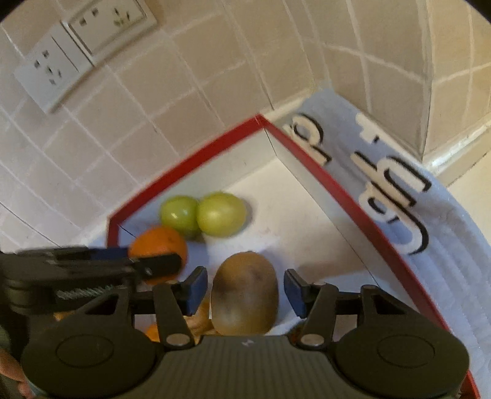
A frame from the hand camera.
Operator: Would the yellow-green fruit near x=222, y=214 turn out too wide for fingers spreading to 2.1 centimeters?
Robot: yep
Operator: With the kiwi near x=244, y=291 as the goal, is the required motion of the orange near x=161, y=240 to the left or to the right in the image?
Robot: right
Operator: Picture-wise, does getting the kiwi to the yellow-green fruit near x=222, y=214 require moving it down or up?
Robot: up
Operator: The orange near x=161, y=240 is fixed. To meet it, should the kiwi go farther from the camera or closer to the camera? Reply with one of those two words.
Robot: farther
